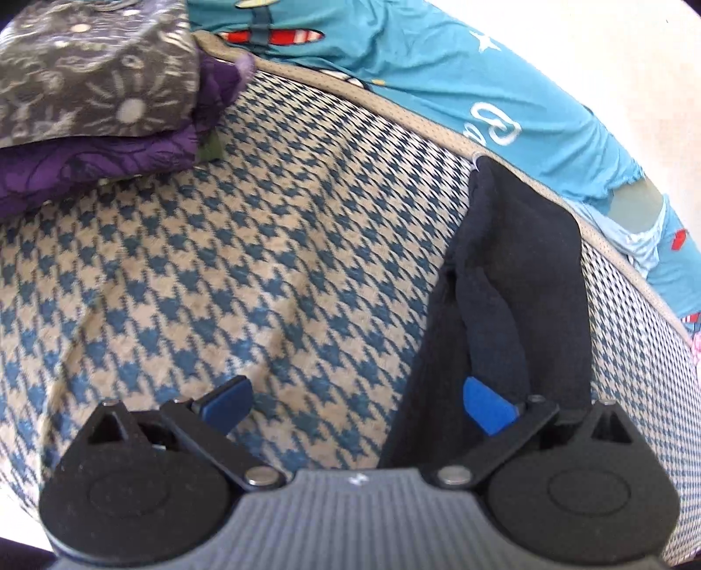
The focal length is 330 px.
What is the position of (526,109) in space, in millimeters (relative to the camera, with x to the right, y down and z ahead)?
(247, -283, 372)

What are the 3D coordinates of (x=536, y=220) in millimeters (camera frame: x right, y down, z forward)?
(213, -98, 341)

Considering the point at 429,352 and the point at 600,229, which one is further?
the point at 600,229

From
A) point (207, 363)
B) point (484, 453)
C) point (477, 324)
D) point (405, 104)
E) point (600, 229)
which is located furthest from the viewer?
point (600, 229)

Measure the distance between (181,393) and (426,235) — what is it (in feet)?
0.769

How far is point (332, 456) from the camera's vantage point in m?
0.158

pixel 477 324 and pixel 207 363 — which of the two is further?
pixel 477 324

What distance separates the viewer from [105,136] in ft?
0.474

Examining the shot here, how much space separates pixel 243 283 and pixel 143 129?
12.7 cm

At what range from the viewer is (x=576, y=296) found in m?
0.319

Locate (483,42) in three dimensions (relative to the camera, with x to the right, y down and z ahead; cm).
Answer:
(17.8, -36.9, 32.9)

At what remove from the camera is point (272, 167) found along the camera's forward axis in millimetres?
261

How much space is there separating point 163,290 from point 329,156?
0.193 metres

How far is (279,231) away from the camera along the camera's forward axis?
0.222 meters

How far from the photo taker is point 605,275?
0.411 metres

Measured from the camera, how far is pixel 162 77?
0.143m

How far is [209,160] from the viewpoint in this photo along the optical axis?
233mm

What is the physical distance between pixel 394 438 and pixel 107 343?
0.552ft

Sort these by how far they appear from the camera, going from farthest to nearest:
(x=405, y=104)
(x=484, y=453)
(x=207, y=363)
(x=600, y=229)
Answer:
(x=600, y=229) > (x=405, y=104) > (x=207, y=363) > (x=484, y=453)

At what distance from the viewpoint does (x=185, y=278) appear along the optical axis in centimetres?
17.7

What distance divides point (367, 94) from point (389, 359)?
357 millimetres

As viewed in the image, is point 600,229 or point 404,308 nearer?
point 404,308
